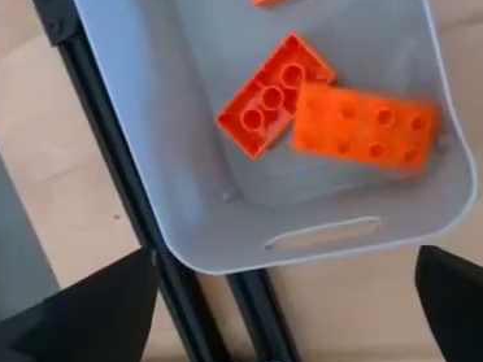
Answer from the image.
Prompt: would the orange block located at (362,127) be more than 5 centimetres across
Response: No

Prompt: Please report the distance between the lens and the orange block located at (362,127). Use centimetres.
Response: 20.2 centimetres

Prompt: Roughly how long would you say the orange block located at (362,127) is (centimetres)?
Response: 6.5 centimetres

